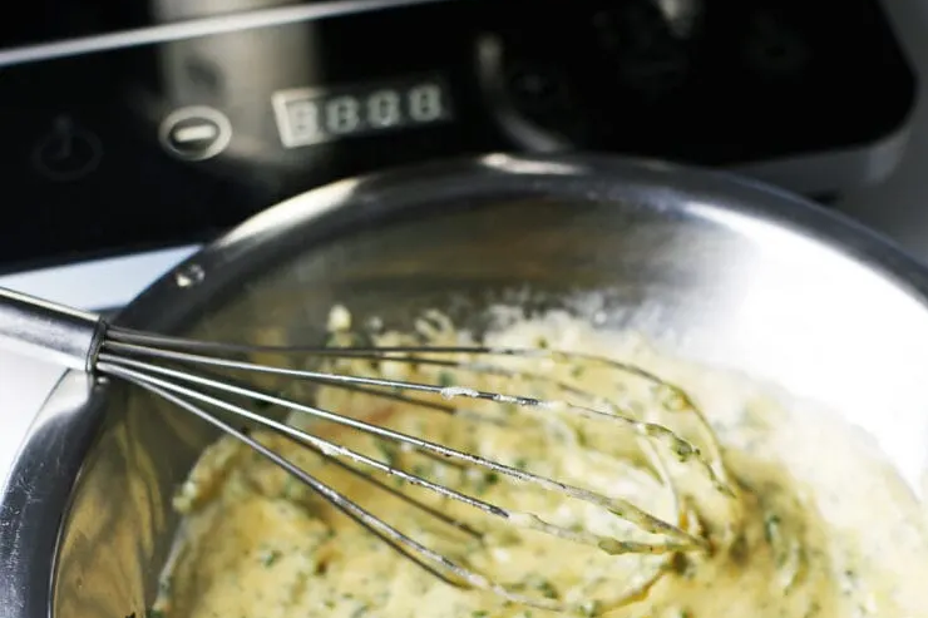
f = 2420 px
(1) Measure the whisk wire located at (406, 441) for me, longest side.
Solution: 5.5 inches.
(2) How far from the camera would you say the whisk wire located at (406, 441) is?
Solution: 20.9 inches.
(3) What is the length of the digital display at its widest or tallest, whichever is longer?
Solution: 1.8 inches.
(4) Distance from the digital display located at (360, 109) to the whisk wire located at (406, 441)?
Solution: 5.7 inches.
